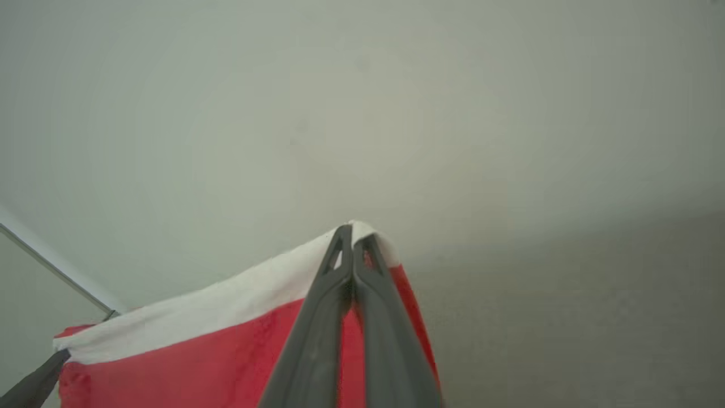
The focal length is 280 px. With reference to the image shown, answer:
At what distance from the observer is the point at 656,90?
1.084 feet

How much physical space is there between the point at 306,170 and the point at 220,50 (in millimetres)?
211

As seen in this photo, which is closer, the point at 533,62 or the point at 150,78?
the point at 533,62

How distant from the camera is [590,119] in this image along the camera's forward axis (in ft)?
1.201

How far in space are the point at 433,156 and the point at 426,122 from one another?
52mm

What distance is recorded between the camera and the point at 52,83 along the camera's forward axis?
0.444m

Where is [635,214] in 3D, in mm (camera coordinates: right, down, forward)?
(429, 18, 423)

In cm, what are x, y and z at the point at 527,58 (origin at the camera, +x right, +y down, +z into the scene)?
(20.7, -18.2, 34.4)

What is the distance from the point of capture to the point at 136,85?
1.410 ft

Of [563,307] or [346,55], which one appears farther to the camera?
[346,55]

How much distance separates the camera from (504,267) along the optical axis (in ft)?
1.184

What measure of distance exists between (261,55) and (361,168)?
0.706 feet

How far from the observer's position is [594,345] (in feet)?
0.795

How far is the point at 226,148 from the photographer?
464 millimetres

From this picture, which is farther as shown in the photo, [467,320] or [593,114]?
[593,114]

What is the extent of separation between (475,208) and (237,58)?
427 millimetres

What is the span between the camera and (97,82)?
17.09 inches
